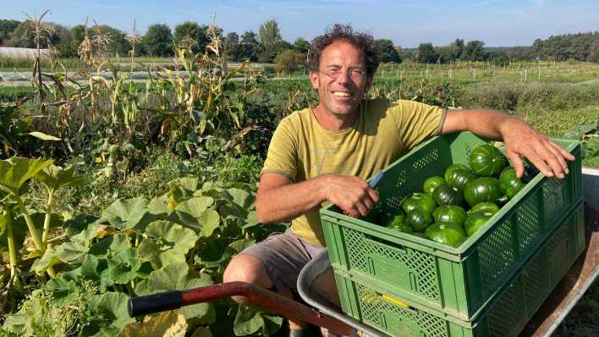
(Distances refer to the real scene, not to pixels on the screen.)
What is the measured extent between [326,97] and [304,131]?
24 centimetres

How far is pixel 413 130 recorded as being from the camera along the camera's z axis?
2973mm

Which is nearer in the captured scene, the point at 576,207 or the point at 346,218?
the point at 346,218

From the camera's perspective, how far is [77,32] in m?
10.7

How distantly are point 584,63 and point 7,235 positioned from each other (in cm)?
8026

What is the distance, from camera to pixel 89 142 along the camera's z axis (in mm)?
6520

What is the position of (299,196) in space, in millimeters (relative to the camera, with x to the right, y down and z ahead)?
(2, 136, 2283)

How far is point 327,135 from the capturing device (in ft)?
9.44

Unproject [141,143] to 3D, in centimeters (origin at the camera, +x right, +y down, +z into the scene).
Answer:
(-213, -34, 641)

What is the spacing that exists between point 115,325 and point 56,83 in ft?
15.3

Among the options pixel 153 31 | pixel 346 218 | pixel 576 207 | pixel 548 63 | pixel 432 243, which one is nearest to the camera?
pixel 432 243

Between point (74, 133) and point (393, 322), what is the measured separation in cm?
585

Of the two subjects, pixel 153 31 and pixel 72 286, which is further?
pixel 153 31

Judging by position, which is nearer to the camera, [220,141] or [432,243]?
[432,243]

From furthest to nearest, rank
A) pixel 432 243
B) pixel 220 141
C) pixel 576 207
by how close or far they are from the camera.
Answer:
pixel 220 141 > pixel 576 207 > pixel 432 243

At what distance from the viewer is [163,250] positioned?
2.85m

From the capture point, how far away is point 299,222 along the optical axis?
9.58 ft

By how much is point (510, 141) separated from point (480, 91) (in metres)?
17.6

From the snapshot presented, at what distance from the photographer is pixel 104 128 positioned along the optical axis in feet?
21.1

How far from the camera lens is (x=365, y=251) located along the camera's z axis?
1.90m

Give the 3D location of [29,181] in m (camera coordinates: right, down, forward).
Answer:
(-3.18, 0.15, 5.59)

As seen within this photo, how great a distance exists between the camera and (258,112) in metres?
7.29

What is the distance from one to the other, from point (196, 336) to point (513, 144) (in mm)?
1884
